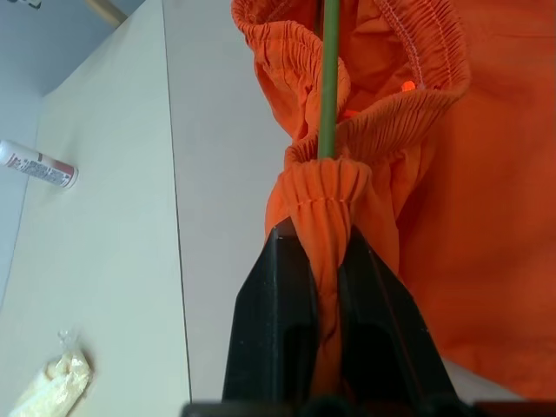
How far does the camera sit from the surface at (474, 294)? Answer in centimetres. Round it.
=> 20 cm.
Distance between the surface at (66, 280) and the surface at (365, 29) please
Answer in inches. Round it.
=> 19 in.
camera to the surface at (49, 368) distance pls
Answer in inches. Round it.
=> 14 in.
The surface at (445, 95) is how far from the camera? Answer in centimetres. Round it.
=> 11 cm.
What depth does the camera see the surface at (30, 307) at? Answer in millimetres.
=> 484 mm.
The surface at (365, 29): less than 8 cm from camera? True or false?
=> False.
